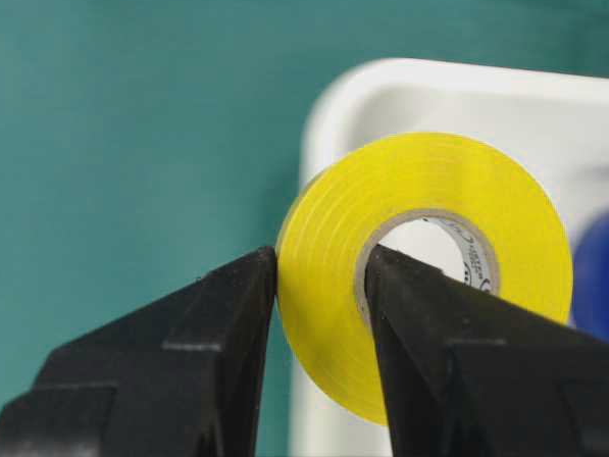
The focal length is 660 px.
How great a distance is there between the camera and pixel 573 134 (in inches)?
9.90

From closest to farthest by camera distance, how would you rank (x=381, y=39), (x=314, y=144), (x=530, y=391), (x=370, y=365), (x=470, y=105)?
(x=530, y=391)
(x=370, y=365)
(x=314, y=144)
(x=470, y=105)
(x=381, y=39)

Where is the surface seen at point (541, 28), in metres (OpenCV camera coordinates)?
(0.099, -0.084, 0.281)

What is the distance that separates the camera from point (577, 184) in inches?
10.76

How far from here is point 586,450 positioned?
0.253 ft

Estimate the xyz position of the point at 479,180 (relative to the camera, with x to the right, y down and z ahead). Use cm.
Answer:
(3.8, -1.1, 14.6)

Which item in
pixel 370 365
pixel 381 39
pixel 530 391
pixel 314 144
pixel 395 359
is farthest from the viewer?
pixel 381 39

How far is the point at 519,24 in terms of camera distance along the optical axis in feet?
0.913

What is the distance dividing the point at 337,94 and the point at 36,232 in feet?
0.358

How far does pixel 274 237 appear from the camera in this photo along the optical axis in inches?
9.45

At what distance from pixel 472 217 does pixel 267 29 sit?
0.136 meters

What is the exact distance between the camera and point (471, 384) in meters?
0.079

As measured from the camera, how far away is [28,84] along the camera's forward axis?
8.89 inches

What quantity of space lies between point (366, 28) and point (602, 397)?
20.7cm

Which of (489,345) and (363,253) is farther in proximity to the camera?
(363,253)

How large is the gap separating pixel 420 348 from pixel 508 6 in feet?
0.713

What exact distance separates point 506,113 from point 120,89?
0.136 metres

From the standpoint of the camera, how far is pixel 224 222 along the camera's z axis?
236 mm

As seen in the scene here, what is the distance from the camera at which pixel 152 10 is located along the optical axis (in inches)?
9.45

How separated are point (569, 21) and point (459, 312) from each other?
9.00 inches

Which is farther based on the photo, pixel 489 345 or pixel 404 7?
pixel 404 7

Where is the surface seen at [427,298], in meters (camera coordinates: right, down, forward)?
(0.020, 0.011, 0.107)

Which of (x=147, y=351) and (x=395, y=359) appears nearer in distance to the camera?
(x=147, y=351)
